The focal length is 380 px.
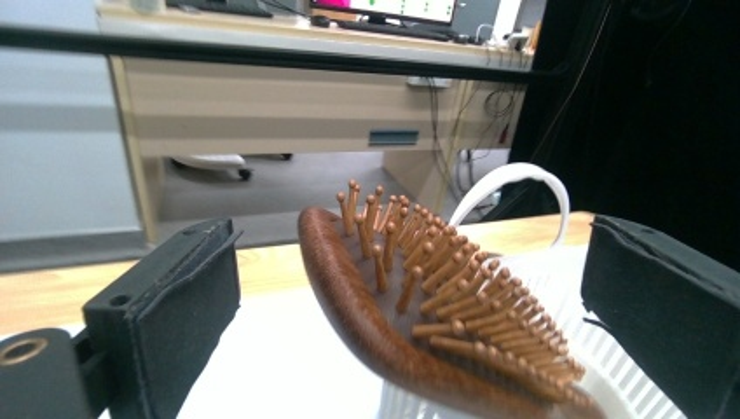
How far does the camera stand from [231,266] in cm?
8.7

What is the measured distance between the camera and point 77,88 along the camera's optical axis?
3.332 feet

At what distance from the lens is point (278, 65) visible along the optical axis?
898mm

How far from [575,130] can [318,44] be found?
89.2cm

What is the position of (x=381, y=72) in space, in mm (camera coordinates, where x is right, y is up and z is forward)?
(28, 362, 999)

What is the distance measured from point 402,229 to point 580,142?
1418mm

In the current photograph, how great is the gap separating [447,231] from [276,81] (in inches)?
48.57

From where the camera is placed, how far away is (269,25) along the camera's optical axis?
3.718 feet

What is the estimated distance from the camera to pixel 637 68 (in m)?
1.204

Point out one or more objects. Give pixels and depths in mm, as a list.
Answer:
- hairbrush (411, 306): 87 mm

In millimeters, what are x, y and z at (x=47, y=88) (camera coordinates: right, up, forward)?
(-851, 320, 991)

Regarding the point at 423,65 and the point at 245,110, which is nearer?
the point at 423,65

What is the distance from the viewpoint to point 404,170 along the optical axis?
1.930 m

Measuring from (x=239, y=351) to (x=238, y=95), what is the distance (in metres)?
1.094

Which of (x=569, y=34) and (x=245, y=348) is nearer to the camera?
(x=245, y=348)

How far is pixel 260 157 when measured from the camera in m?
2.047

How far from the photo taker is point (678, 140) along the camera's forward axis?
115.3 centimetres

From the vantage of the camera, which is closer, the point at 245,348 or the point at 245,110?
the point at 245,348
